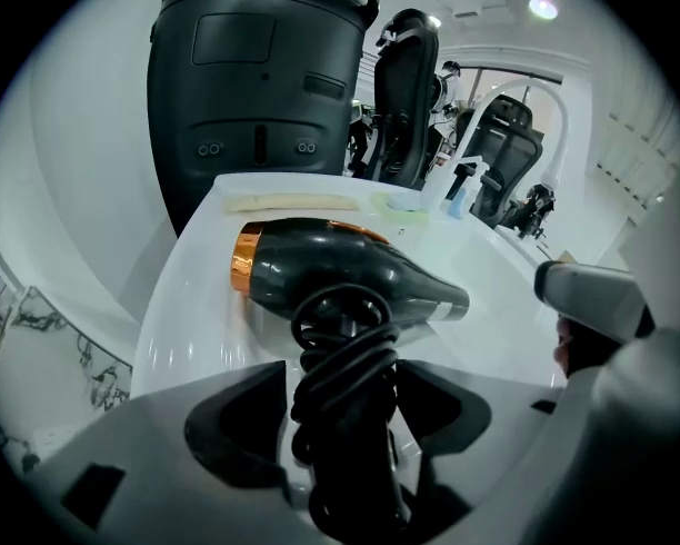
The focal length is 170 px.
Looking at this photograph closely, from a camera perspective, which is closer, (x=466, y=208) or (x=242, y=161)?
(x=242, y=161)

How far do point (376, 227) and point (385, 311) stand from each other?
0.229 m

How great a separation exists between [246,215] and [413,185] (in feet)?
1.964

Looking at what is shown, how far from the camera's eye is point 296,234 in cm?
10.0

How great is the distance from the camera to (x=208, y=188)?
0.321m

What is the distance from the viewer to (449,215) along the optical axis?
41.1 cm

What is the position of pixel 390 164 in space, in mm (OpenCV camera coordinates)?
(202, -441, 597)

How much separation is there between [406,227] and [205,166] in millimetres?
476

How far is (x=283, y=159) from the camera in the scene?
37.4 cm

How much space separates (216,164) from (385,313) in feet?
1.514

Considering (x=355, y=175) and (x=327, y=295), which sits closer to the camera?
(x=327, y=295)

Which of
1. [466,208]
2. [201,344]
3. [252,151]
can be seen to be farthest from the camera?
[466,208]

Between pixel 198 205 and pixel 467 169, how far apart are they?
0.813 m

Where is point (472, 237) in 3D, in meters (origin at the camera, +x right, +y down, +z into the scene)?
(0.368, -0.100, 0.389)

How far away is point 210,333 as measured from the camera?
9.6 centimetres

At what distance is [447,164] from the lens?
293 millimetres

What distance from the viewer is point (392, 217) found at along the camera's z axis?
316 millimetres

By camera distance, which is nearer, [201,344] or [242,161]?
[201,344]

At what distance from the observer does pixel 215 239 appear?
0.509 ft

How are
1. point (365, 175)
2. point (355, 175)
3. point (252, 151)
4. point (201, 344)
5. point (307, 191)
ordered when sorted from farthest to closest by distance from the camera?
point (355, 175) > point (365, 175) > point (252, 151) > point (307, 191) > point (201, 344)

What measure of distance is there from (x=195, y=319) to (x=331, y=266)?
106 mm

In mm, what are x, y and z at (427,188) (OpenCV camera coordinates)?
(199, -195, 337)

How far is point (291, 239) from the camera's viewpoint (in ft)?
0.324
